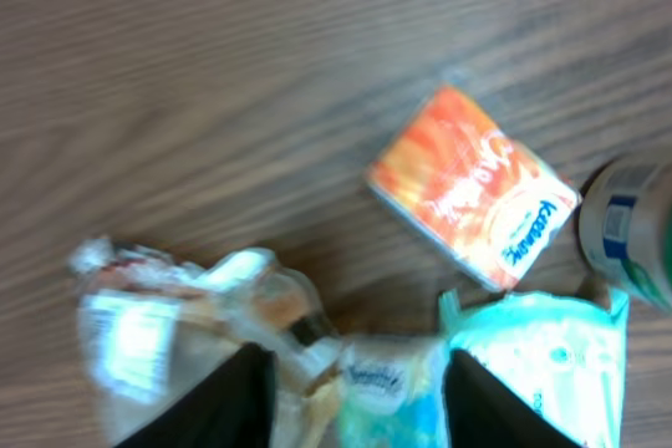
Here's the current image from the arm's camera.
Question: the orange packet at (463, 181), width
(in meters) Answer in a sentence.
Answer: I'd put it at 0.05 meters.

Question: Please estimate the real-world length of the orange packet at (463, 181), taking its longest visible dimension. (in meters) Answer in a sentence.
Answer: It's about 0.07 meters long.

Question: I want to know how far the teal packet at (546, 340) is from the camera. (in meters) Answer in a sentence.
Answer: I'd say 0.17 meters.

